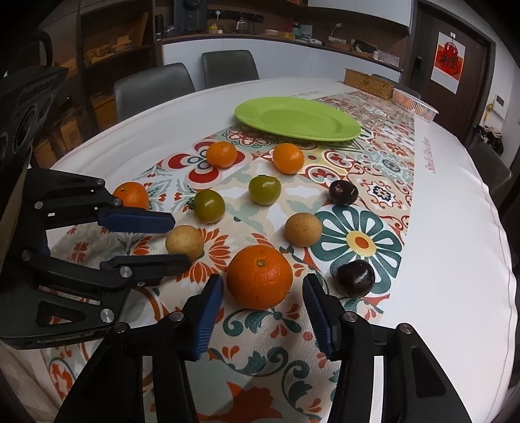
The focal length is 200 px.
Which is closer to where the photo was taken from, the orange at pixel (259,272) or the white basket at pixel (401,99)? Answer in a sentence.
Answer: Comparing the orange at pixel (259,272) and the white basket at pixel (401,99), the smaller distance from the camera belongs to the orange.
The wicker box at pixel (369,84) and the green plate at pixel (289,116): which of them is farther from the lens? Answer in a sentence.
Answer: Given the wicker box at pixel (369,84) and the green plate at pixel (289,116), the farther one from the lens is the wicker box.
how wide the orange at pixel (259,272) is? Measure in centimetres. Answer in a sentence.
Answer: From the image, the width of the orange at pixel (259,272) is estimated at 3.8 cm.
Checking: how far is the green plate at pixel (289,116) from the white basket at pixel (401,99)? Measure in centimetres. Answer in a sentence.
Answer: The white basket at pixel (401,99) lies at a distance from the green plate at pixel (289,116) of about 76.9 cm.
